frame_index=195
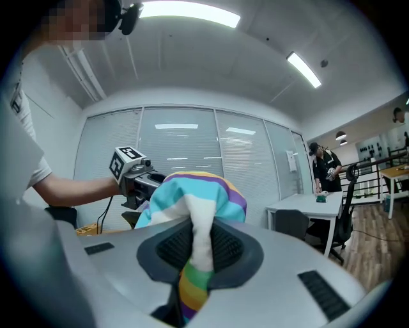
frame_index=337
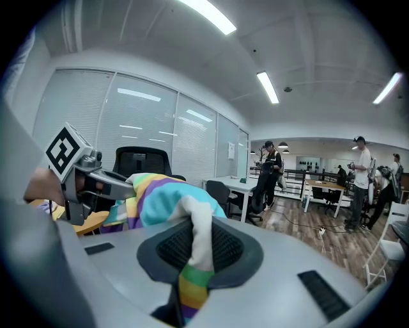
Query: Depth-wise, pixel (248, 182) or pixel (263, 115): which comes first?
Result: pixel (248, 182)
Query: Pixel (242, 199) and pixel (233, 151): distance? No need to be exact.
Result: 1.7 metres
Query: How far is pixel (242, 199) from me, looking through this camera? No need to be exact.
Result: 1.5 metres
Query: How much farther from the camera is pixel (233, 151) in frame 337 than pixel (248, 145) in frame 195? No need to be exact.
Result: 1.4 metres
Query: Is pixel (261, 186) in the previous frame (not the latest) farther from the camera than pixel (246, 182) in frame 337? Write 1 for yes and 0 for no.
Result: 0
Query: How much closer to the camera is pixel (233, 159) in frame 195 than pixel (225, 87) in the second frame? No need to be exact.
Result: 1.0 metres
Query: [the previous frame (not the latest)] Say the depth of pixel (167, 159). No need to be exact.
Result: 1.1 metres
